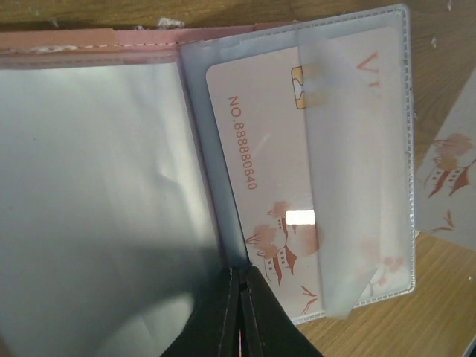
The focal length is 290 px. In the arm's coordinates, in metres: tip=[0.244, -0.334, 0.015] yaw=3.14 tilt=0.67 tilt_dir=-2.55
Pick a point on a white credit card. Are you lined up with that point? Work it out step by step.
White credit card: at (260, 149)
Spot straight below the gripper: (231, 280)
Offset right in the picture ≈ 0.003 m
Offset up in the picture ≈ 0.044 m
Picture right, in the arm's axes = (cos(yaw), sin(yaw)) = (cos(3.14), sin(3.14)) = (-1.000, 0.002)
Picture up, in the arm's axes = (-sin(yaw), cos(yaw)) = (-0.002, -1.000)
Move = offset right × picture right + offset up × picture up = 0.003 × (-1.000, 0.002) + 0.044 × (-0.002, -1.000) = (-0.003, -0.044) m
New position = tip + move = (0.244, -0.334) + (-0.003, -0.044) = (0.241, -0.378) m
Length of the move = √((-0.003)² + (-0.044)²) = 0.044 m
Lined up (within 0.02 m)? 0.044 ≥ 0.02, so no
